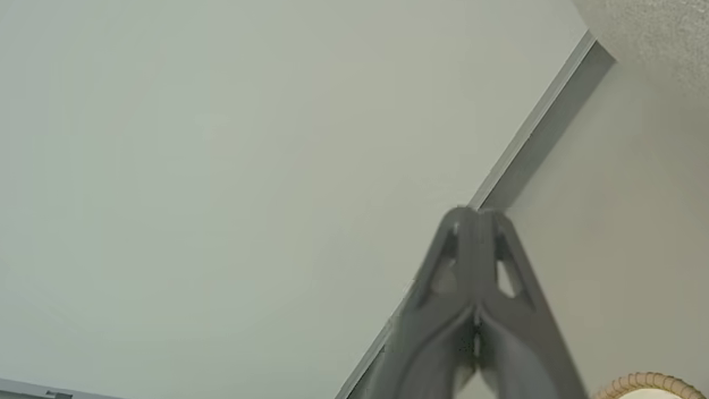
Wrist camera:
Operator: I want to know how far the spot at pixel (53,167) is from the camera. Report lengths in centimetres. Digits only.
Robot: 70.9
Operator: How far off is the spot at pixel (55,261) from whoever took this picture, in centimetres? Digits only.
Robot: 78.5
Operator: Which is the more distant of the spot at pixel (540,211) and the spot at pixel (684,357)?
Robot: spot at pixel (540,211)
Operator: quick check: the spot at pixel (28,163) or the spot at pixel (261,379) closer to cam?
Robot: spot at pixel (28,163)
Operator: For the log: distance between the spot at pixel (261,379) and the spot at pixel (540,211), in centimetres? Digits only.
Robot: 52.8
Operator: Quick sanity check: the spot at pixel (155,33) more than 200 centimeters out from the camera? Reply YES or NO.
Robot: NO.
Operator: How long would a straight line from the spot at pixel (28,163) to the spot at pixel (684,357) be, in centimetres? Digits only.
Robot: 74.4
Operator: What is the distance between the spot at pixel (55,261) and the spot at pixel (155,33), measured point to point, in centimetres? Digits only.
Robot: 34.2
